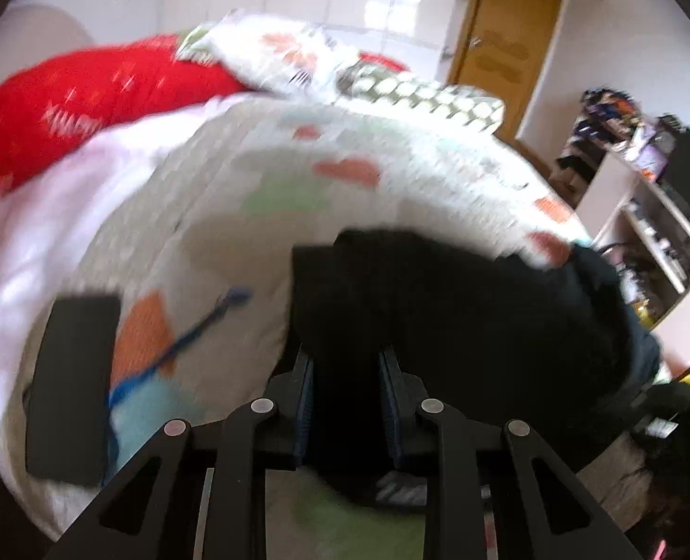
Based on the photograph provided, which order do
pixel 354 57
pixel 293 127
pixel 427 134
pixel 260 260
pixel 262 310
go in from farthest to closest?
1. pixel 354 57
2. pixel 427 134
3. pixel 293 127
4. pixel 260 260
5. pixel 262 310

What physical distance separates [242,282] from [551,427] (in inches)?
9.95

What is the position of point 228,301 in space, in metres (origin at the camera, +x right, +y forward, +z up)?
(-0.086, 0.204, -0.016)

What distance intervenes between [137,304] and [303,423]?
0.19 m

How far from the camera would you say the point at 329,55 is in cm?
62.7

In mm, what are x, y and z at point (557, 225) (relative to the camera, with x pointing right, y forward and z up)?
(341, 368, 89)

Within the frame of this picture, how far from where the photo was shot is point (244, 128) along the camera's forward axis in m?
0.42

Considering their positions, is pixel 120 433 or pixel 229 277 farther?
pixel 229 277

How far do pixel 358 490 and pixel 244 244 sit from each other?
0.691 ft

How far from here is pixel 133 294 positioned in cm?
19.1

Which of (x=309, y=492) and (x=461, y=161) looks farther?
(x=461, y=161)

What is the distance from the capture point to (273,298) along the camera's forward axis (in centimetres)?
21.3

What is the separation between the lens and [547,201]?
1.356 feet

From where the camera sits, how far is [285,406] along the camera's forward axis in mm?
76

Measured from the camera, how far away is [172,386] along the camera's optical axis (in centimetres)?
15.0

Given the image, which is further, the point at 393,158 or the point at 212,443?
the point at 393,158

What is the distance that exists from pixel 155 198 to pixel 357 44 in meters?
2.01

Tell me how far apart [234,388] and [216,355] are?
1.05 inches

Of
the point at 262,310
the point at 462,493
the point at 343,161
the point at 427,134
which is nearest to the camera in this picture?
the point at 462,493

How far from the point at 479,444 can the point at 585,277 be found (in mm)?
331

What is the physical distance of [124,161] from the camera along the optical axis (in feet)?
1.10

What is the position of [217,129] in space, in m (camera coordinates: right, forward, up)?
(-0.212, 0.404, 0.252)

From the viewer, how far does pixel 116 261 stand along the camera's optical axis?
20.8cm
